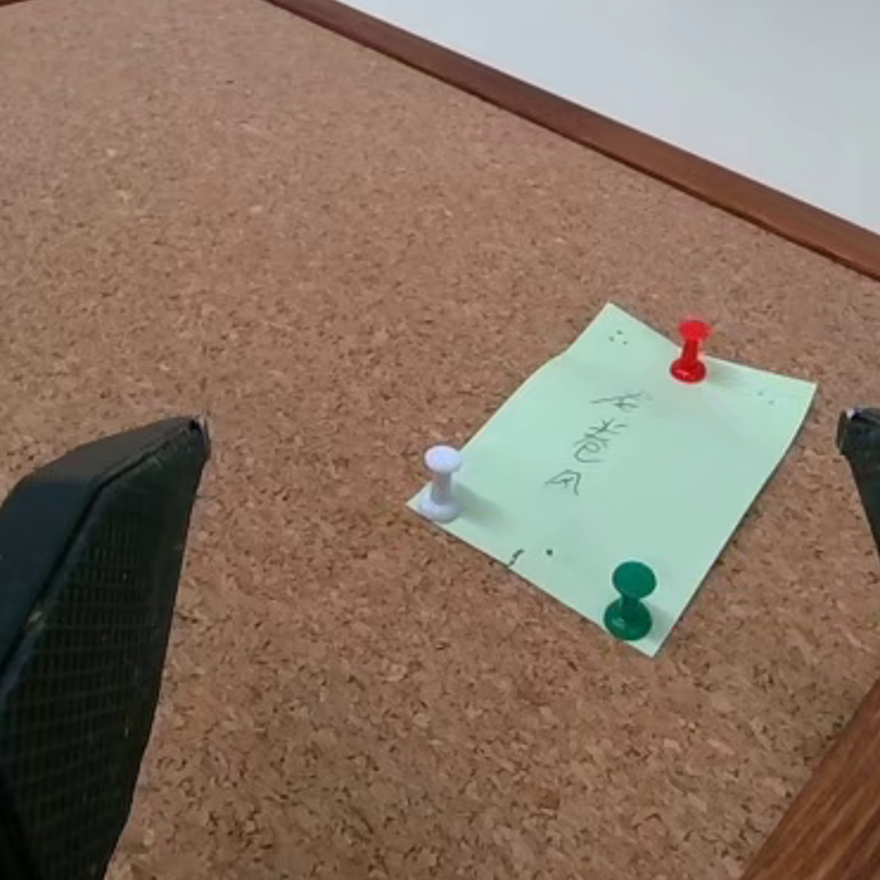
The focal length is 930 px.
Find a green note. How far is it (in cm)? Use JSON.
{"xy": [610, 466], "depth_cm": 17.7}
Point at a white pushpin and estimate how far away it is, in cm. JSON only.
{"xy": [440, 461], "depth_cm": 16.3}
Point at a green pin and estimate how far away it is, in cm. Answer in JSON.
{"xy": [625, 620], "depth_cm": 15.2}
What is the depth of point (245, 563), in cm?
15.8
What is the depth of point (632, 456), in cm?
18.0
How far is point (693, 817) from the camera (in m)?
0.129
